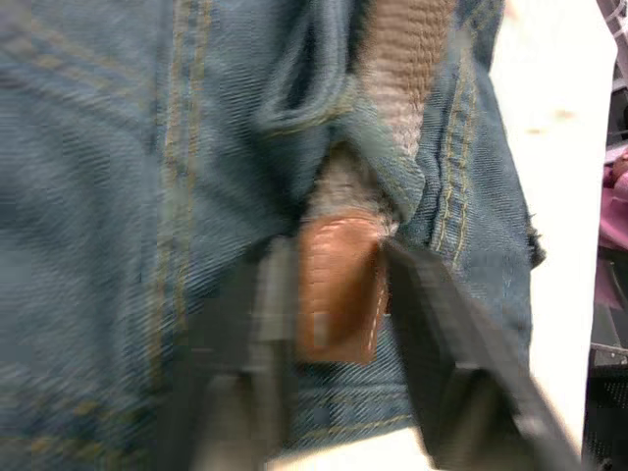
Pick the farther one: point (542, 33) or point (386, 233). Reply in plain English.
Point (542, 33) is more distant.
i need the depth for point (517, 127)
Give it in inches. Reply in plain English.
The camera is 8.5 inches from point (517, 127).
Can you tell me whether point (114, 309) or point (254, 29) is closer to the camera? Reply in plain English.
The nearer one is point (114, 309).
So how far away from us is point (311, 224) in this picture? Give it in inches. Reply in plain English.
Looks like 3.8 inches.
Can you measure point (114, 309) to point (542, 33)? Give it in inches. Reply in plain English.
I'd say 12.4 inches.
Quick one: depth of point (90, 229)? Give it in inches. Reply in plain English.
That's 2.9 inches.
